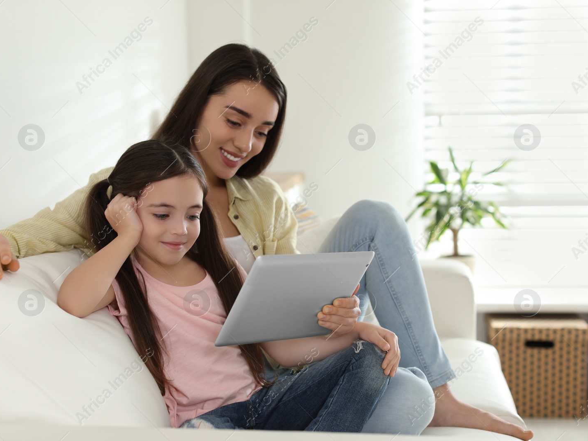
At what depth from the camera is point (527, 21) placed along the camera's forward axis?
9.15ft

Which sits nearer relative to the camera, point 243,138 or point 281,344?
point 281,344

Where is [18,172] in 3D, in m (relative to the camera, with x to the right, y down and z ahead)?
(-0.65, -0.11, 1.32)

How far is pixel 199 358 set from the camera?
3.42 feet

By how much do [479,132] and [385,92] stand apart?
51 cm

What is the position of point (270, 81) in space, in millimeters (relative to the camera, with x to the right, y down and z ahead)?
(-60, -352, 1426)

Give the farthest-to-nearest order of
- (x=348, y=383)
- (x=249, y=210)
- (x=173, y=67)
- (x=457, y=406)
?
(x=173, y=67)
(x=249, y=210)
(x=457, y=406)
(x=348, y=383)

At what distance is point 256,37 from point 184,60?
402 mm

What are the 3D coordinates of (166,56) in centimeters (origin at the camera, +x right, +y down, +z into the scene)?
(-56, -72, 245)

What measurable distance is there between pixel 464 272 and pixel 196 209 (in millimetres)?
1116

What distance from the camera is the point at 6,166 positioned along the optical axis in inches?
49.9

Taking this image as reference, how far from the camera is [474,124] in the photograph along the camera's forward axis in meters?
2.88

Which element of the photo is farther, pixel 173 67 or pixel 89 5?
pixel 173 67

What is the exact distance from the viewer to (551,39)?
2.78 metres

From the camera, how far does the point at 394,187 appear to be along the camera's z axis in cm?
294

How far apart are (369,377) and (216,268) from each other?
389 mm

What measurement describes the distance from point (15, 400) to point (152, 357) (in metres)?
0.30

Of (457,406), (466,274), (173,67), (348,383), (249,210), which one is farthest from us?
(173,67)

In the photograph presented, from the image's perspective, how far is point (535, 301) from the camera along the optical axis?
8.00 feet

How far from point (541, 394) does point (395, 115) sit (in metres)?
1.44

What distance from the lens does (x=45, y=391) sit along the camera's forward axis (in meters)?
0.75

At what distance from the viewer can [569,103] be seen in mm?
2799

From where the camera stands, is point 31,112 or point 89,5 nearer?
point 31,112
